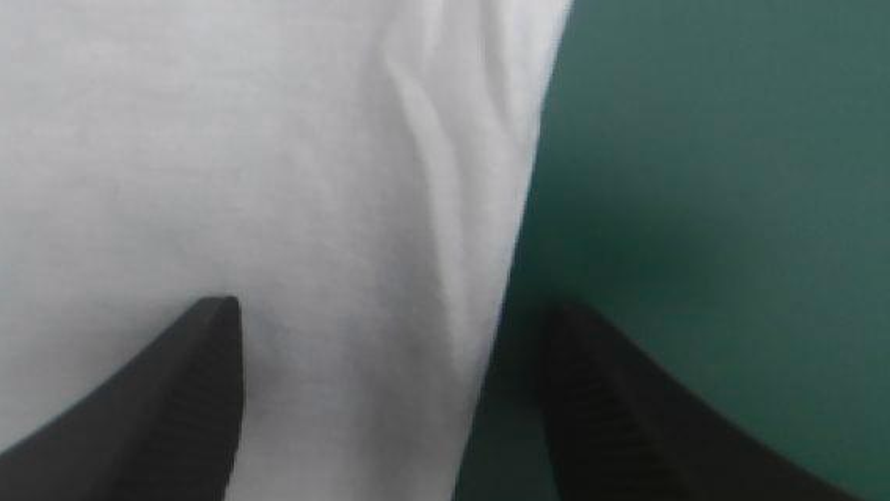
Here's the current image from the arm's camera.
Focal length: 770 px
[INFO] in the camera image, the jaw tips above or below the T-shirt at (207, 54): below
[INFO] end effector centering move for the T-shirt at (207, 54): 2.8 centimetres to the left / 4.6 centimetres up
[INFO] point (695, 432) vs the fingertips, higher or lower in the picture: lower
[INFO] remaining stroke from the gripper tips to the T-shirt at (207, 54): 1.2 centimetres
